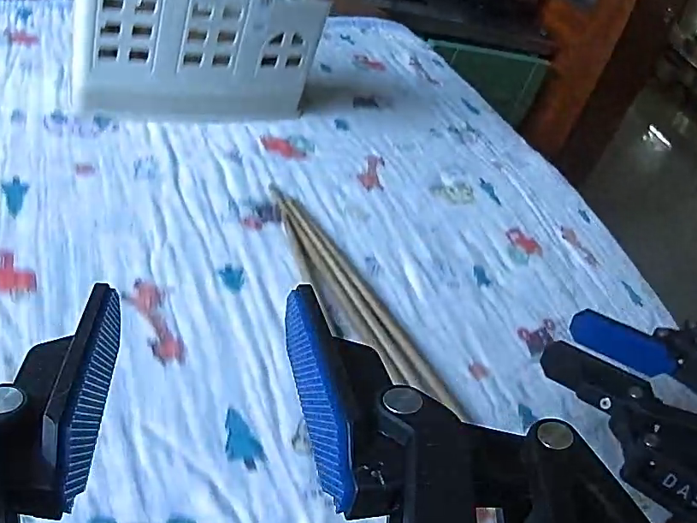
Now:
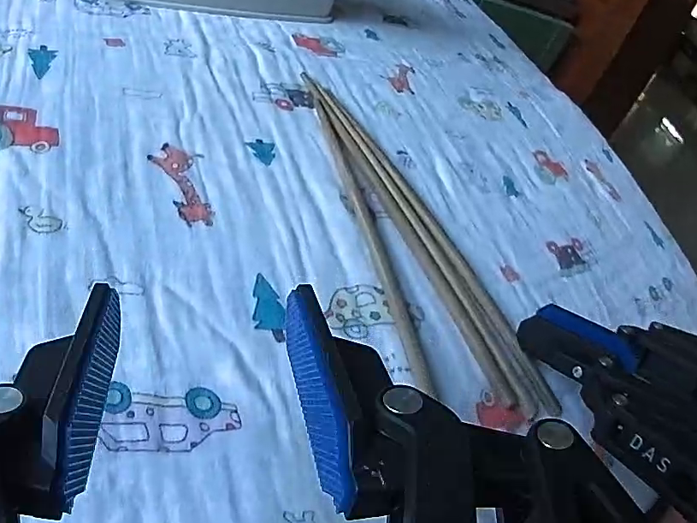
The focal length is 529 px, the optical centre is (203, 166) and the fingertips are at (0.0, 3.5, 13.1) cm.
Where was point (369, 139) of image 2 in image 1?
[336, 250]
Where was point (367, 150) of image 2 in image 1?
[334, 263]
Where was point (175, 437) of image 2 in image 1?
out of view
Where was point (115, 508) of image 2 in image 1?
out of view
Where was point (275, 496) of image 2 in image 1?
out of view
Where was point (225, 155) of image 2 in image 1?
[195, 285]
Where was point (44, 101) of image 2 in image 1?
[19, 241]
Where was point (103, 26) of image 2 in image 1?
[73, 149]
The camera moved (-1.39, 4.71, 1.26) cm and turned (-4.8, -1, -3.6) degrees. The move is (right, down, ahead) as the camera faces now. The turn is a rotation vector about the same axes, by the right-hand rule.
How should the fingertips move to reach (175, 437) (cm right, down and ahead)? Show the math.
Same point in image 1: out of view, so can't triangulate
Depth by eye: about 16.7 cm
Right of the camera: about -1.0 cm
Down from the camera: about 9.5 cm
From the fingertips = (right, down, depth) - fingertips = (-1.0, 9.5, 16.7) - (0.0, 3.5, 13.1) = (-1.0, 6.0, 3.6) cm
Would closing now pinch that exact spot? no
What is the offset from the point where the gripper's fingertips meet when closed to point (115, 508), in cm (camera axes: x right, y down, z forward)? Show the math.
Same point in image 1: out of view, so can't triangulate
Depth by eye: about 14.4 cm
Right of the camera: about -2.9 cm
Down from the camera: about 11.1 cm
From the fingertips = (right, down, depth) - fingertips = (-2.9, 11.1, 14.4) - (0.0, 3.5, 13.1) = (-2.9, 7.6, 1.3) cm
Would closing now pinch that exact spot? no
